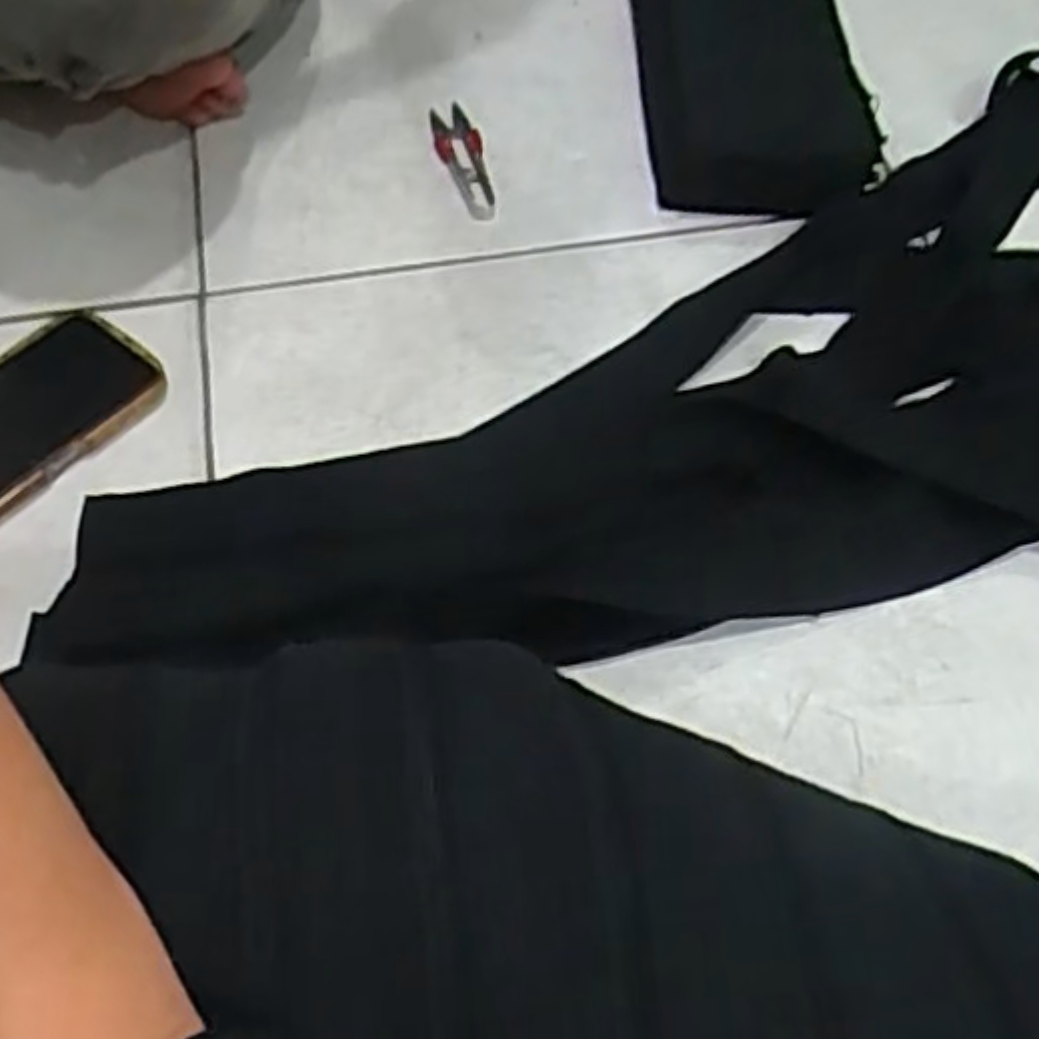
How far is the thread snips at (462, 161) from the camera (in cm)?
68.8
